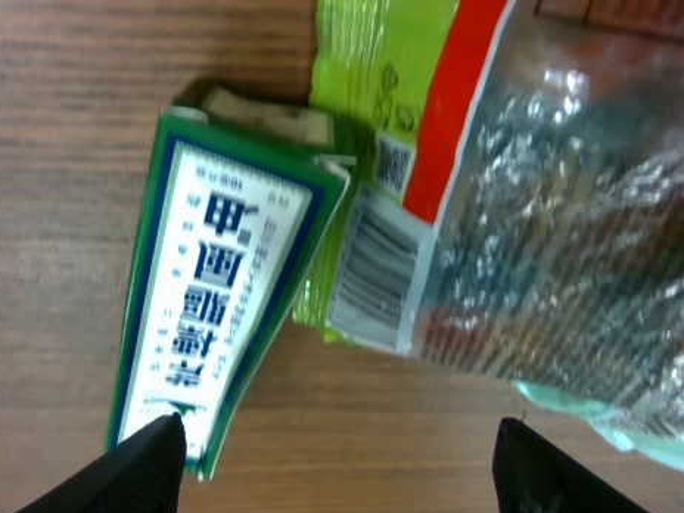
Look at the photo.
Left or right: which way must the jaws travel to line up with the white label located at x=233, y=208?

left

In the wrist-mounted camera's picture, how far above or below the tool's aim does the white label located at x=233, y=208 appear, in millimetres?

up: 45 mm

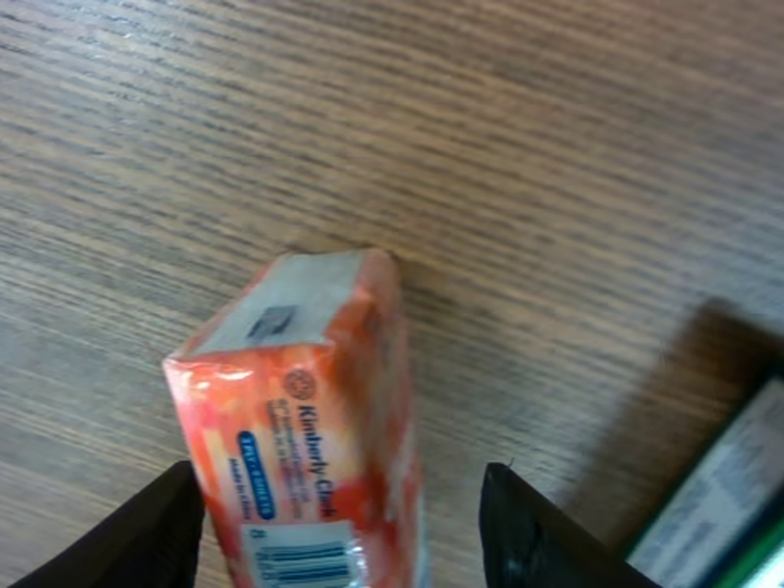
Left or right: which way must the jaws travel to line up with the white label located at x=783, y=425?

right

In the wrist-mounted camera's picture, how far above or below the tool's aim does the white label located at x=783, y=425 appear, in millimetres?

up: 5 mm

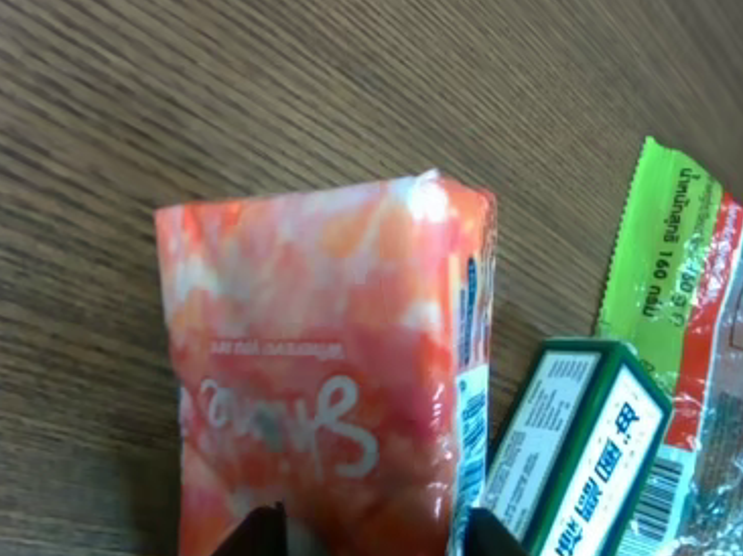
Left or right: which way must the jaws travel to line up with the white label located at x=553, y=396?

right

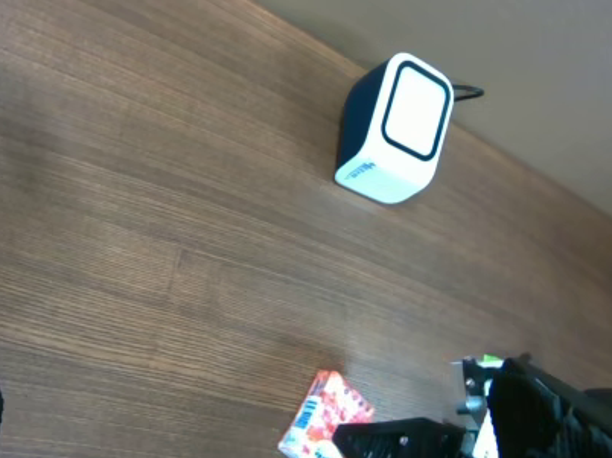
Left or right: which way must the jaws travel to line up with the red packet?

right

